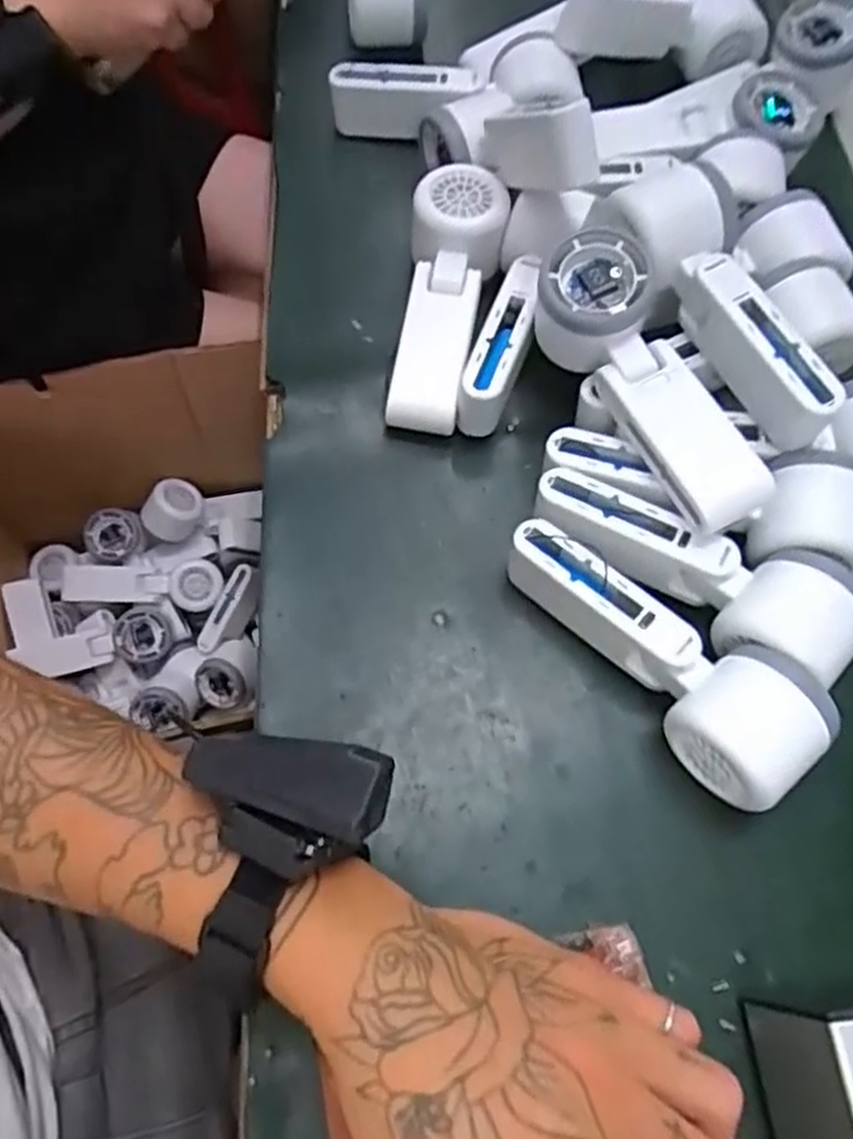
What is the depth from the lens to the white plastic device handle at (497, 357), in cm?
44.9
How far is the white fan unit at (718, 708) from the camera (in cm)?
38.2
